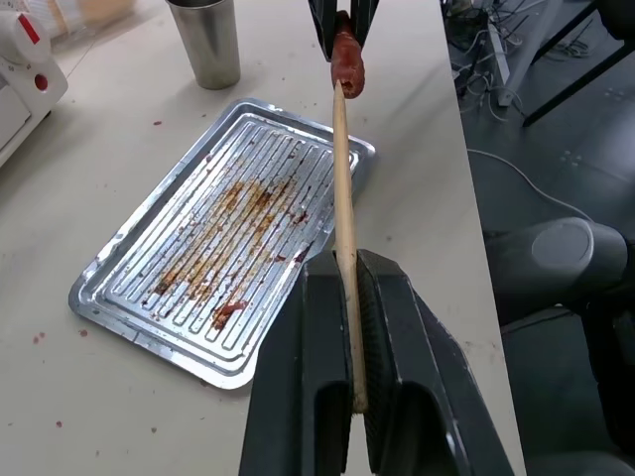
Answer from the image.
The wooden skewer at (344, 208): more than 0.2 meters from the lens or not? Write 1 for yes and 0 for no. 0
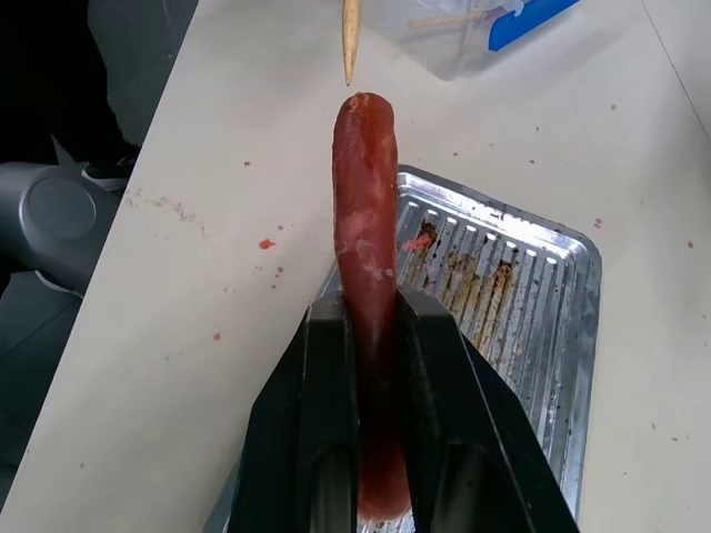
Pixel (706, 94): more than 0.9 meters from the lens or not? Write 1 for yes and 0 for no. 0
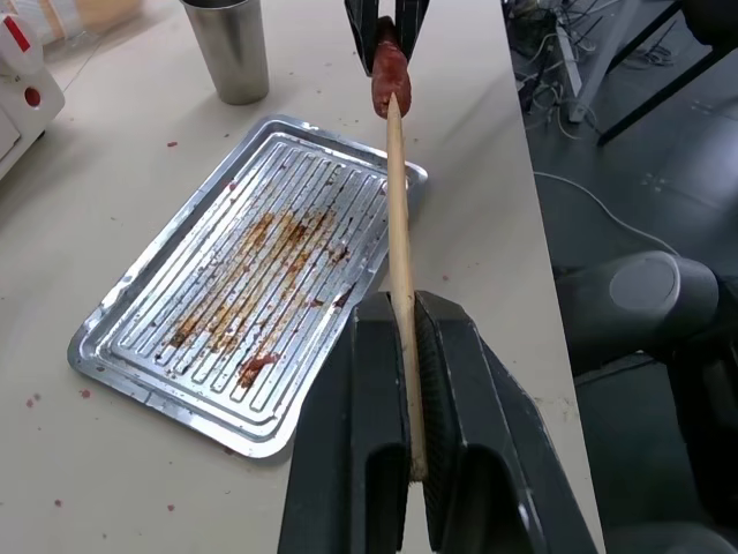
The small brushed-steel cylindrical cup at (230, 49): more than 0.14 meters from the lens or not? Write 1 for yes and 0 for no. 1
